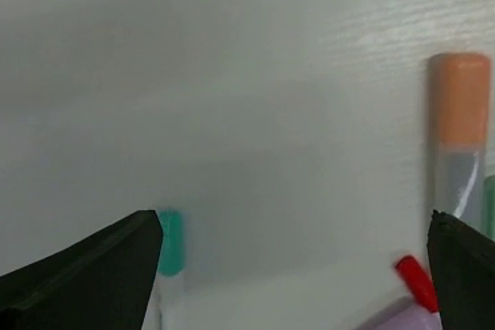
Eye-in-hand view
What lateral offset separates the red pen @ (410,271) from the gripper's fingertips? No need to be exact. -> 58 mm to the right
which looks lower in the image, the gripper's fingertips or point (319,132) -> the gripper's fingertips
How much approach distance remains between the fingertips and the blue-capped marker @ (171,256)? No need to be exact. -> 50 mm
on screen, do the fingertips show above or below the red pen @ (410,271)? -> above
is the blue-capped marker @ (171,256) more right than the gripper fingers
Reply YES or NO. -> NO
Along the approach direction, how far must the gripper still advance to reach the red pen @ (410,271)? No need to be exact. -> 48 mm
